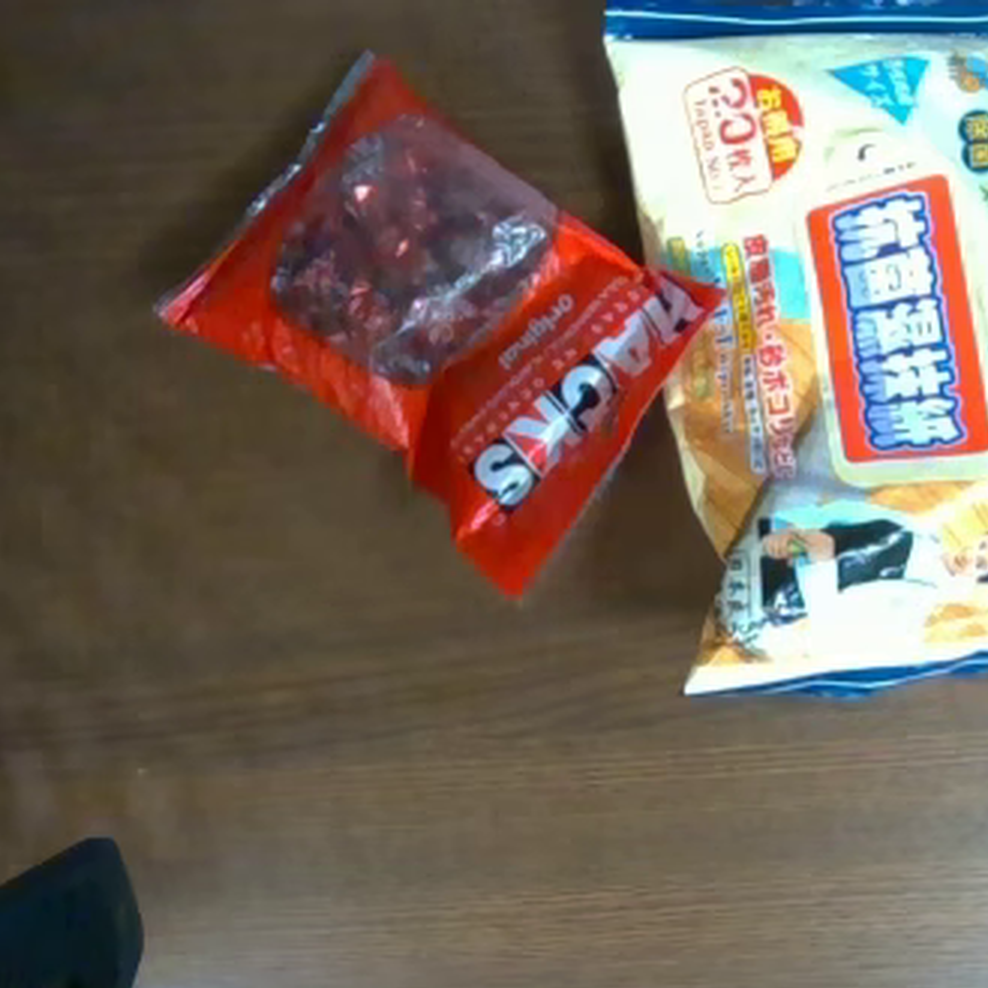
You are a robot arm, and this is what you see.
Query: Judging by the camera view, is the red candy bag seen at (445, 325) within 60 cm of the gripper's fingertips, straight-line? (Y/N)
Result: Y
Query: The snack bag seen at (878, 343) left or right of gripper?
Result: right
